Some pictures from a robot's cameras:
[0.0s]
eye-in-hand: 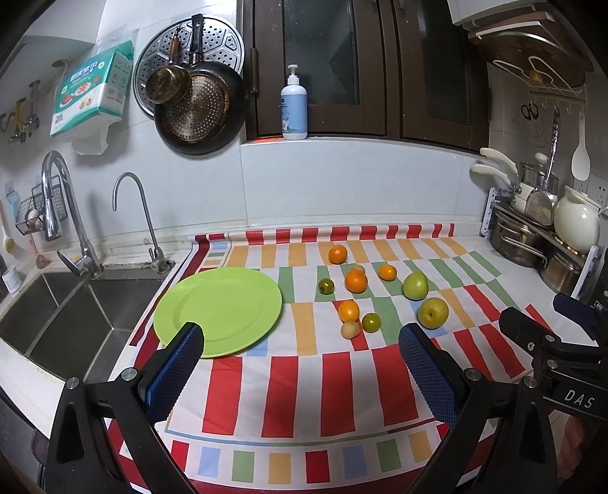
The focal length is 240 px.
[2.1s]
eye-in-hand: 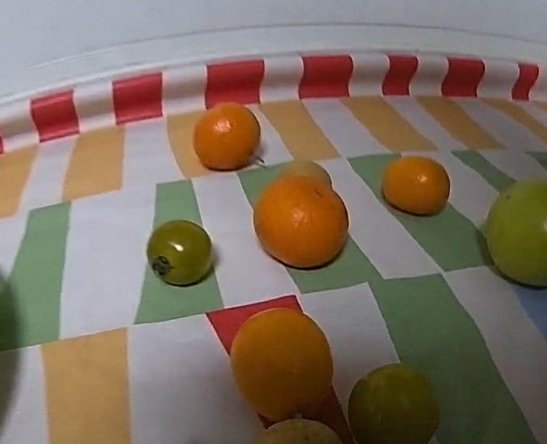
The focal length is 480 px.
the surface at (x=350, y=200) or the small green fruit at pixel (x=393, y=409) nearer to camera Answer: The small green fruit at pixel (x=393, y=409)
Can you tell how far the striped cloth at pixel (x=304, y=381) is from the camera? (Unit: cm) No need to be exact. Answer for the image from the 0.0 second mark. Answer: 26 cm
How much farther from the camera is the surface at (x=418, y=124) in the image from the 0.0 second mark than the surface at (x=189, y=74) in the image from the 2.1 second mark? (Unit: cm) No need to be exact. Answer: 19 cm
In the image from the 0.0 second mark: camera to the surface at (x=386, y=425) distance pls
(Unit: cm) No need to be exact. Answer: 19 cm
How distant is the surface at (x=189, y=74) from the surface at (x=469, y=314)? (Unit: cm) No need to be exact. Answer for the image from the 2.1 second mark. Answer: 27 cm
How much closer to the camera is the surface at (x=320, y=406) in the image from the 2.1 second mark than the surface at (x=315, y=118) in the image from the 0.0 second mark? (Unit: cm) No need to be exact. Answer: 40 cm
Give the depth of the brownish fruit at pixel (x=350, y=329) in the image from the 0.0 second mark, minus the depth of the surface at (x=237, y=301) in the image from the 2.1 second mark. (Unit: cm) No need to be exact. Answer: 11 cm
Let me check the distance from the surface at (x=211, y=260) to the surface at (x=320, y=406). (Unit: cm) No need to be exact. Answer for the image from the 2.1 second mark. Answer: 9 cm
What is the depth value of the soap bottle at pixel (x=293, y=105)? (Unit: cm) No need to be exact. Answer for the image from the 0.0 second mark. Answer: 46 cm
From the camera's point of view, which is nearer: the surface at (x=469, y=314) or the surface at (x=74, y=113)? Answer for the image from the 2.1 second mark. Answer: The surface at (x=469, y=314)
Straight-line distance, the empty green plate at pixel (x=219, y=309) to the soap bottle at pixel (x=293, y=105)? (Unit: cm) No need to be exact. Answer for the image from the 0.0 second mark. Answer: 45 cm
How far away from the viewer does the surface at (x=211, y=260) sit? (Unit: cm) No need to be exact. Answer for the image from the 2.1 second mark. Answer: 21 cm
